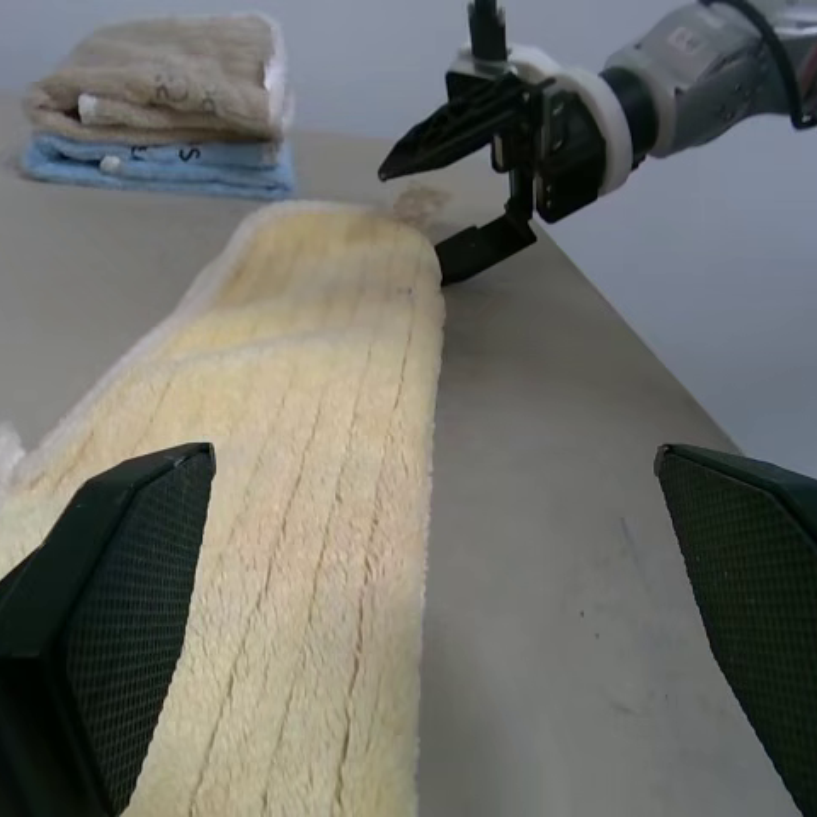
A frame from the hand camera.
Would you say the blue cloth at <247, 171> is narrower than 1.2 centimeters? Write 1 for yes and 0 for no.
0
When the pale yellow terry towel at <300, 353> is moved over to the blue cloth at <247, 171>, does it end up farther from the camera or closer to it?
farther
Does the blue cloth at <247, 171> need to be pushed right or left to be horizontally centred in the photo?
right
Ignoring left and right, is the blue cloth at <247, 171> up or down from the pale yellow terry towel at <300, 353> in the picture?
up
